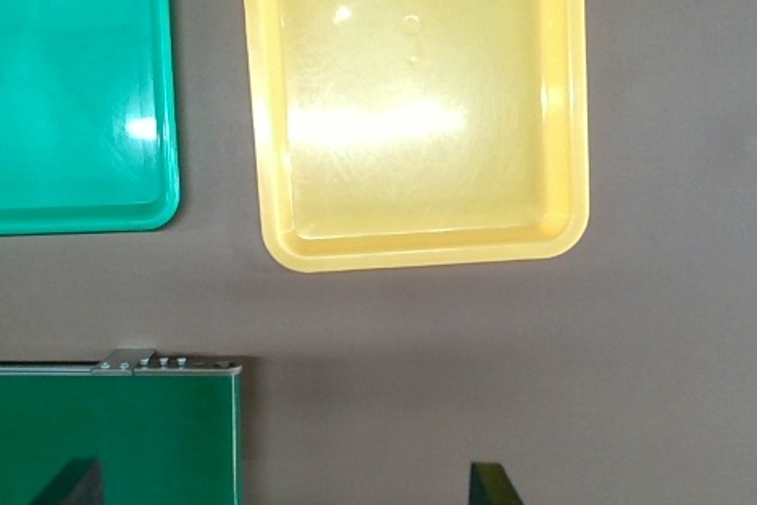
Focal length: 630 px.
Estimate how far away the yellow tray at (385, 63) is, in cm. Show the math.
Physical size ≈ 26.4 cm
Edge pixels: (251, 66), (583, 59)
Apparent size = √((583 - 251)² + (66 - 59)²) = 332 px
Distance from the camera = focal length · physical size / apparent size = 630 · 26.4 / 332 = 50.1 cm
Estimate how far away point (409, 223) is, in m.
0.530
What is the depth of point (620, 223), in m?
0.527
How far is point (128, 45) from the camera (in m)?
0.517
